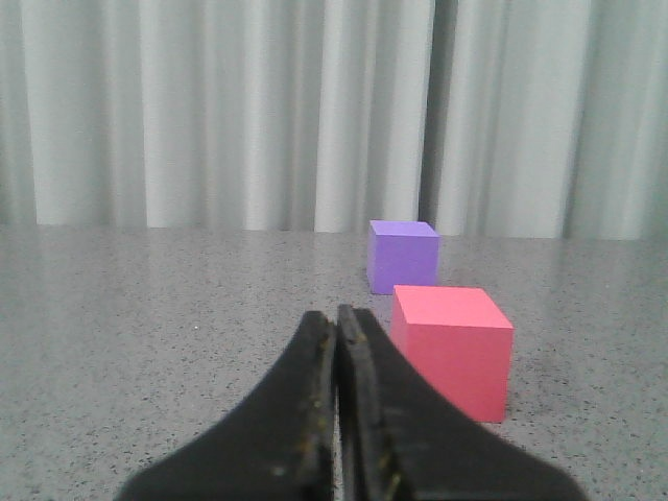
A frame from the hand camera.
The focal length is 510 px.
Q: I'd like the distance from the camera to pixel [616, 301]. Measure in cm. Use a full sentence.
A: The depth of pixel [616, 301] is 50 centimeters.
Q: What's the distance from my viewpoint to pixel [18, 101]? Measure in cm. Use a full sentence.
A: Measured from the camera, pixel [18, 101] is 67 centimeters away.
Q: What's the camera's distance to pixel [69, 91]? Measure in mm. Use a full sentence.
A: The range from the camera to pixel [69, 91] is 657 millimeters.
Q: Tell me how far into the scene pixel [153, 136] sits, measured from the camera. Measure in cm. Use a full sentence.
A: Pixel [153, 136] is at a depth of 66 centimeters.
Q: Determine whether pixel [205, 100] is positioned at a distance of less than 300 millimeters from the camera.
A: nope
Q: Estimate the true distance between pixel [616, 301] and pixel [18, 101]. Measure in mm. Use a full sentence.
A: The distance of pixel [616, 301] from pixel [18, 101] is about 737 millimeters.
